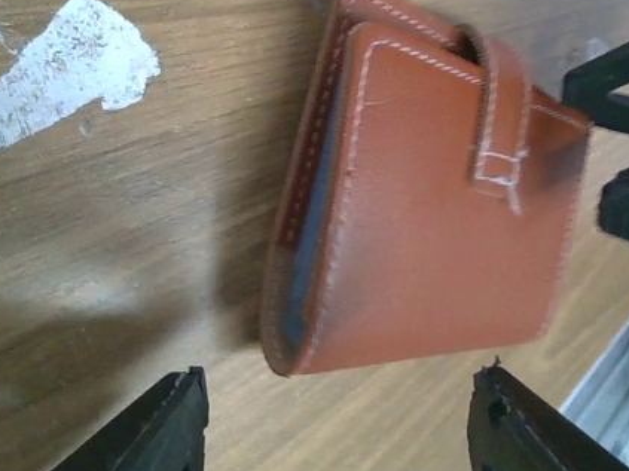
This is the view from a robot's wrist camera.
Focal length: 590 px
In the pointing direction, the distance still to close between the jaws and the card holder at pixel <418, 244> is 3.9 centimetres.
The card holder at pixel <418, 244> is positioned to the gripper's right.
